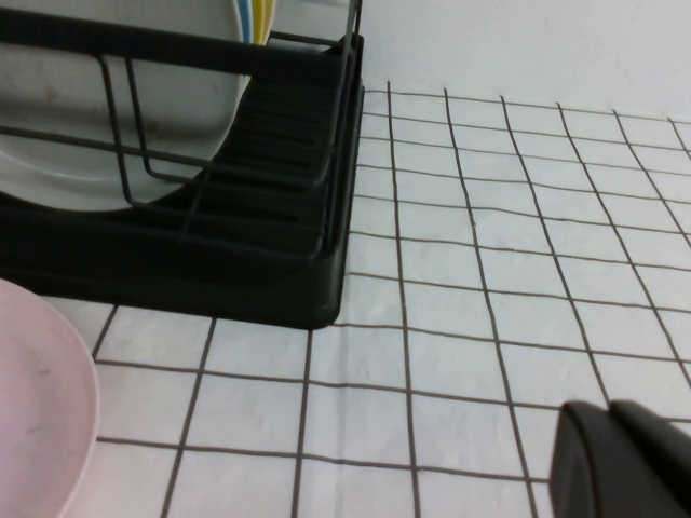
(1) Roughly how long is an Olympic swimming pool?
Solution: 50 metres
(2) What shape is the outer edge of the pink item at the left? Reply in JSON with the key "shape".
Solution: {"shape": "round"}
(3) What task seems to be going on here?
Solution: The robot seems to be putting dishes into a rack or taking them out.
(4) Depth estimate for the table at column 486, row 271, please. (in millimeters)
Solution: 428 millimetres
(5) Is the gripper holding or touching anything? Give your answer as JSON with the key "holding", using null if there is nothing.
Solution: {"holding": null}
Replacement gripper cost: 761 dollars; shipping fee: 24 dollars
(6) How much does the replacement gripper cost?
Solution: The replacement gripper costs 761 dollars.
